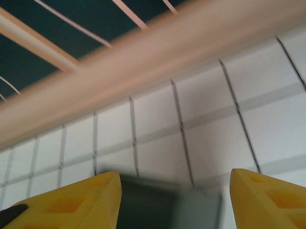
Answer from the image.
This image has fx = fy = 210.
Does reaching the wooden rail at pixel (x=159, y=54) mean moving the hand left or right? left
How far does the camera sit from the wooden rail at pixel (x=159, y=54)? 39.8 cm
